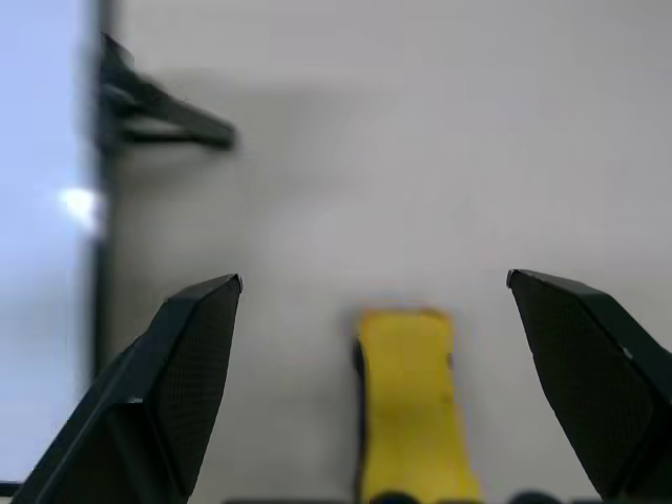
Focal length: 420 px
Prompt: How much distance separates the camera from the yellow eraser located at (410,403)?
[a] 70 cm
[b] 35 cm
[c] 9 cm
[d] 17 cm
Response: d

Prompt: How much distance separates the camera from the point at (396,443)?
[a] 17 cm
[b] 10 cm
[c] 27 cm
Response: a

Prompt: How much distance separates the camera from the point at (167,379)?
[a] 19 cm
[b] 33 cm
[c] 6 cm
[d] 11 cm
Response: c

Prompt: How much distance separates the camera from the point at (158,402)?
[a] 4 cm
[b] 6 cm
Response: b

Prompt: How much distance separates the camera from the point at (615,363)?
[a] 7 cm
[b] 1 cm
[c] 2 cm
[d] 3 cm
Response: a

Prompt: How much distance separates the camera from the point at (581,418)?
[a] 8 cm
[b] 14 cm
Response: a

